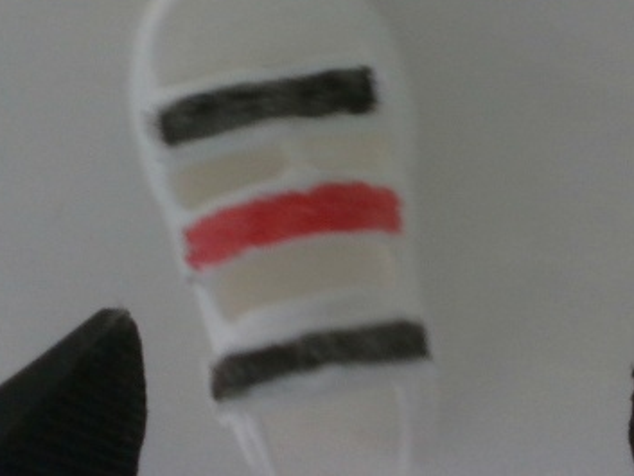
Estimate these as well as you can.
the shoe at column 281, row 241 distance (gripper tips) (mm): 38
